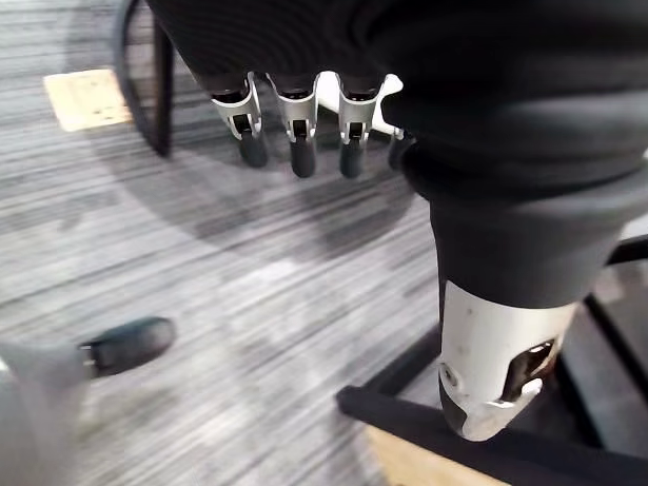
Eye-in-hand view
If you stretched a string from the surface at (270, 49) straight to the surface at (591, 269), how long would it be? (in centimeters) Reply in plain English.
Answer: The distance of the surface at (270, 49) from the surface at (591, 269) is about 8.4cm.
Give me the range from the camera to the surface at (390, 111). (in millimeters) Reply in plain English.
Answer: The surface at (390, 111) has a depth from the camera of 64mm.
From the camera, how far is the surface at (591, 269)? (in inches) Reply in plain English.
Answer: The camera is separated from the surface at (591, 269) by 2.3in.
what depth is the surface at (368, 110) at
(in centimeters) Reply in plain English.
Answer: Seen from the camera, the surface at (368, 110) lies at a depth of 14.7cm.
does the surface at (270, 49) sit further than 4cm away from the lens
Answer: yes
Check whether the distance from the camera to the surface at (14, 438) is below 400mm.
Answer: yes
